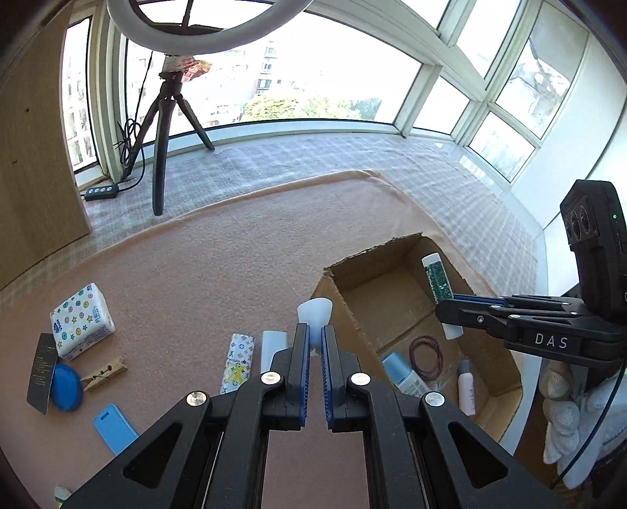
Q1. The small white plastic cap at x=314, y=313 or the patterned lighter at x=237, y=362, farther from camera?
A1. The patterned lighter, by depth.

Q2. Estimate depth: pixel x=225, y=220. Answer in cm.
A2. Its depth is about 30.0 centimeters.

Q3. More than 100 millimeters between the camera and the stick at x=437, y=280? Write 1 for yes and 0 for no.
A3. 1

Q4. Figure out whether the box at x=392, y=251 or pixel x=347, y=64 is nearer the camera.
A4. The box at x=392, y=251 is nearer the lens.

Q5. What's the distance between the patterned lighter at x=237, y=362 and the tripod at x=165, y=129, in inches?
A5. The distance is about 11.7 inches.

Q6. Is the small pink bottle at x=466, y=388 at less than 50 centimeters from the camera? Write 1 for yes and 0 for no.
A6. 1

